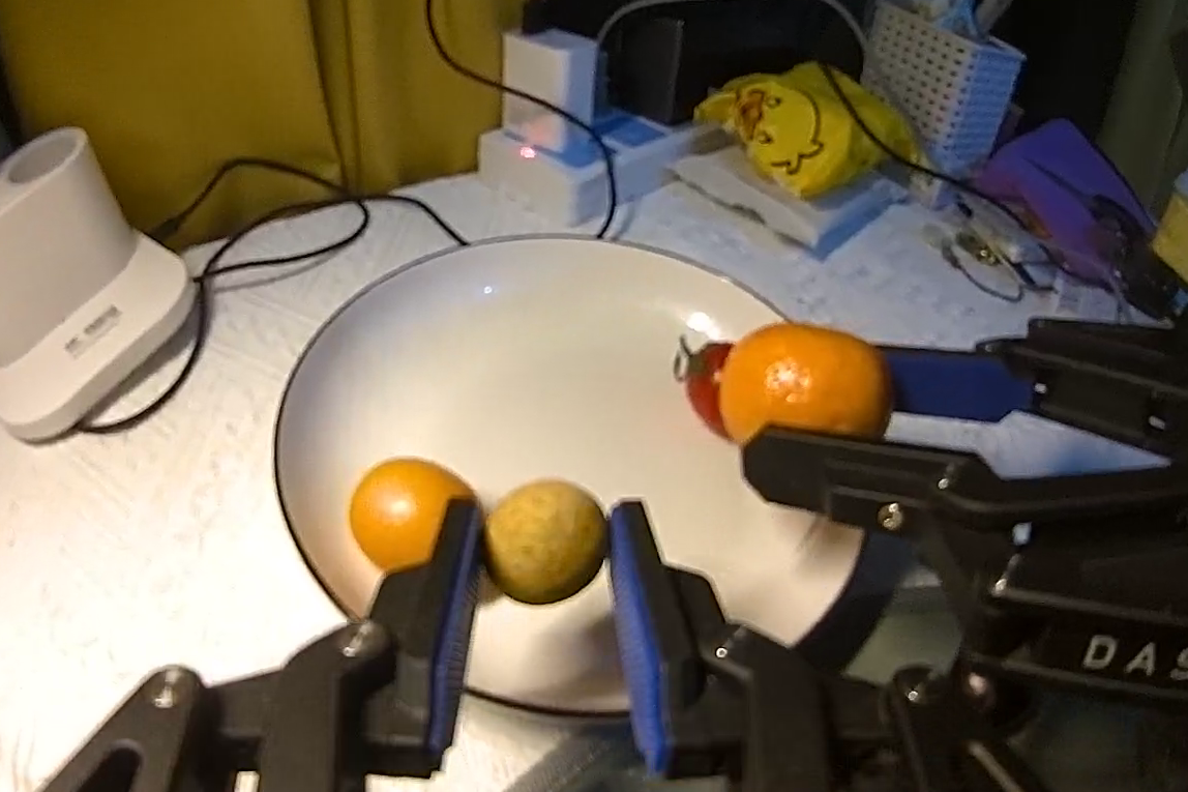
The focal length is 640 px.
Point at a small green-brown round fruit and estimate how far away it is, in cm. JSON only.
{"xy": [546, 539], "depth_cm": 11.0}
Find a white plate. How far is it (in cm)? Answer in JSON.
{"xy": [526, 338], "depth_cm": 23.3}
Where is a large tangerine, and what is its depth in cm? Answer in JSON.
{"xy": [805, 381], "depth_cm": 14.1}
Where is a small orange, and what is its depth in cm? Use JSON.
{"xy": [404, 514], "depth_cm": 14.8}
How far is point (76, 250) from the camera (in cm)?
20.5
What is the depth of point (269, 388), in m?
0.218
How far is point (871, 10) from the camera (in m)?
0.386
